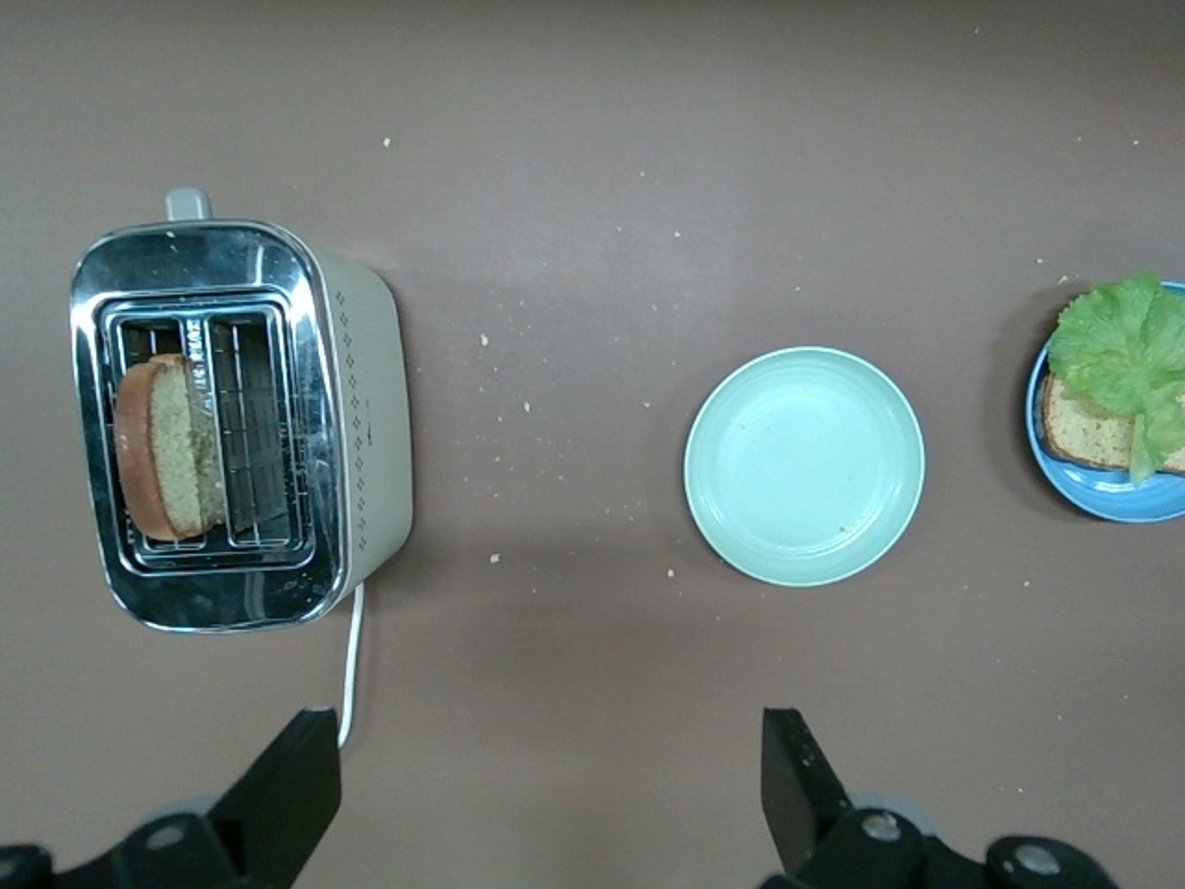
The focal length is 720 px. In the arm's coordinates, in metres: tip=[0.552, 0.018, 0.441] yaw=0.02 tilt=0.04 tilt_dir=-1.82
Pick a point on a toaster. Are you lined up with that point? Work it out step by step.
Toaster: pixel (234, 426)
Going straight down, the gripper lands at: (593, 456)
Error right in the image ~ -0.219 m
Error up in the image ~ 0.044 m
Image right, in the arm's axes = (cos(yaw), sin(yaw)) = (cos(0.02), sin(0.02)) = (1.000, 0.020)
Image up, in the arm's axes = (-sin(yaw), cos(yaw)) = (-0.020, 1.000)
Move = error right * image right + error up * image up = -0.219 * (1.000, 0.020) + 0.044 * (-0.020, 1.000) = (-0.220, 0.040) m
Goal = tip + move = (0.552, 0.018) + (-0.220, 0.040) = (0.332, 0.058) m
Length of the move = sqrt((-0.220)**2 + 0.040**2) = 0.224 m
Lined up (within 0.02 m)? 0.224 >= 0.02, so no
